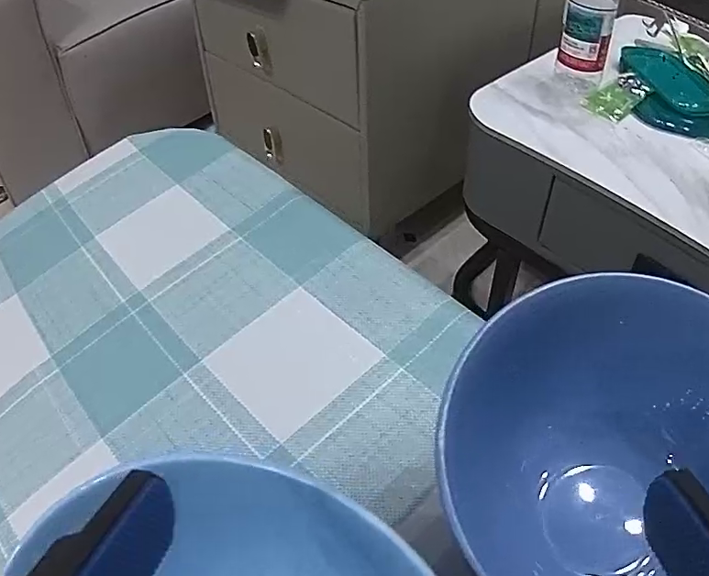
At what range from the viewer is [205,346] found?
0.32 meters

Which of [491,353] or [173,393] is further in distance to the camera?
[173,393]

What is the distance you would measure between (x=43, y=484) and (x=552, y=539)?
0.27 metres

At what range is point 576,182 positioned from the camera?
0.55m

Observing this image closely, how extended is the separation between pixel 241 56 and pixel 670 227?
0.65 meters

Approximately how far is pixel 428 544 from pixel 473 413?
0.264ft

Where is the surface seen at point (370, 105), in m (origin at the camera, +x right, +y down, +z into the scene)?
(0.016, -0.221, 0.655)

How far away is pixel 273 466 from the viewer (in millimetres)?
162

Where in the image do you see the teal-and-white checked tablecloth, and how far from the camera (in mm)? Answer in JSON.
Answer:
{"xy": [94, 298], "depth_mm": 350}

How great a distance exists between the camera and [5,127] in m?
0.88

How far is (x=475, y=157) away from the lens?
0.65 metres

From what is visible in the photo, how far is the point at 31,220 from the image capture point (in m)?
0.41

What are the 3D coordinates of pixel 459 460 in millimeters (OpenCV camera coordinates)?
(36, 61, 188)

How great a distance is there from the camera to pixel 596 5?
0.56 metres

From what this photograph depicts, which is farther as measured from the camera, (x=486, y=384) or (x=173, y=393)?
(x=173, y=393)

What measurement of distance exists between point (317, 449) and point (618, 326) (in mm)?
158

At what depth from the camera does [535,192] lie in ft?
2.00
